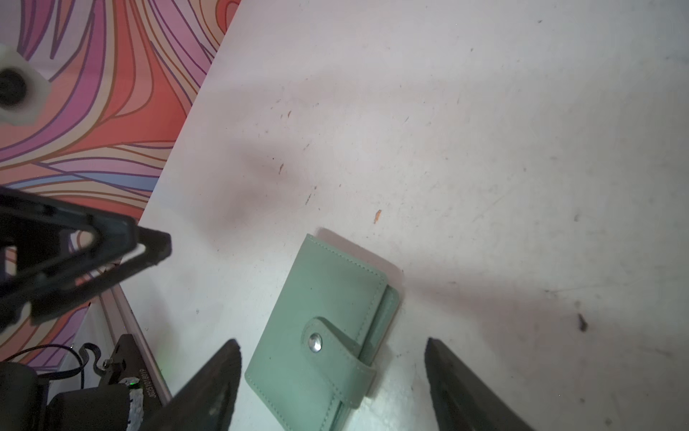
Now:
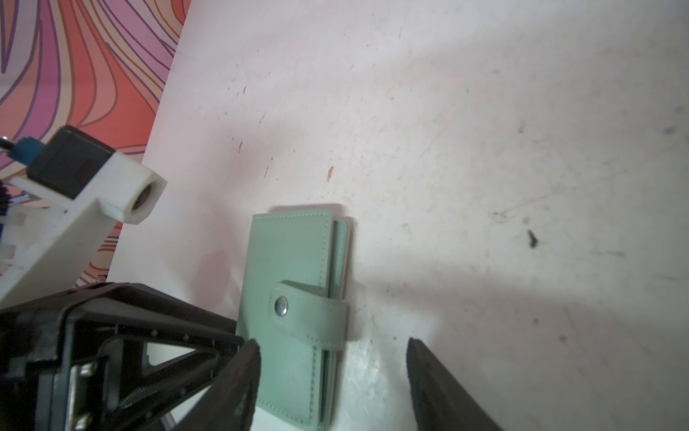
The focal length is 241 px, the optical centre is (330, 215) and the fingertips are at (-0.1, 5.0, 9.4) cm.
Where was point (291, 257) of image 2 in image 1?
[335, 299]
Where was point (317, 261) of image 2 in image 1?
[359, 317]
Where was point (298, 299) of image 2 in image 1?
[331, 345]
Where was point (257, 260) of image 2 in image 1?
[300, 282]
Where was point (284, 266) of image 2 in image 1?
[326, 304]
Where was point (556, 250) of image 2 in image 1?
[605, 338]
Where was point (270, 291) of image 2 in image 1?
[307, 321]
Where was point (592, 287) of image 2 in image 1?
[638, 379]
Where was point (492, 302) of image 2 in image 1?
[538, 374]
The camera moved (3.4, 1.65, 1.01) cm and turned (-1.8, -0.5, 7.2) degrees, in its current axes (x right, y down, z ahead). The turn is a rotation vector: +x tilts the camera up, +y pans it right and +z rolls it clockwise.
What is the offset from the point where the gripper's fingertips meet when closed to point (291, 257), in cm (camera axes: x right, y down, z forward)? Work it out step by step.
Match in image 1: (335, 299)
Lens distortion: small
With the camera's turn undone = (335, 299) rotated by (1.8, 0.5, -7.2) degrees = (347, 289)
Disparity in x = 347 - 291 = 56 px
Pixels from centre = 347 - 330 = 17 px
Depth = (focal length * move right - pixels from centre * move ahead) / disparity = (241 * 3.4 - 17 * 1.01) / 56 = (819.4 - 17.17) / 56 = 802.23 / 56 = 14.3 cm
Right of the camera = (x - centre x) * depth / focal length = (291 - 330) * 14.3 / 241 = -2.3 cm
Down from the camera = (y - centre y) * depth / focal length = (257 - 215) * 14.3 / 241 = 2.5 cm
Offset = (right, down, depth) - fingertips = (-2.3, 2.5, 14.3) - (-0.1, 5.0, 9.4) = (-2.2, -2.5, 4.9) cm
Would closing now pinch that exact spot? no
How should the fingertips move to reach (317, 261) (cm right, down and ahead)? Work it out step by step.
Match in image 1: (359, 317)
Lens distortion: small
With the camera's turn undone = (359, 317) rotated by (1.8, 0.5, -7.2) degrees = (373, 304)
Disparity in x = 373 - 317 = 56 px
Pixels from centre = 373 - 330 = 43 px
Depth = (focal length * move right - pixels from centre * move ahead) / disparity = (241 * 3.4 - 43 * 1.01) / 56 = (819.4 - 43.43) / 56 = 775.97 / 56 = 13.9 cm
Right of the camera ~ -0.8 cm
Down from the camera ~ 2.5 cm
Offset = (right, down, depth) - fingertips = (-0.8, 2.5, 13.9) - (-0.1, 5.0, 9.4) = (-0.7, -2.5, 4.5) cm
Would closing now pinch that exact spot? no
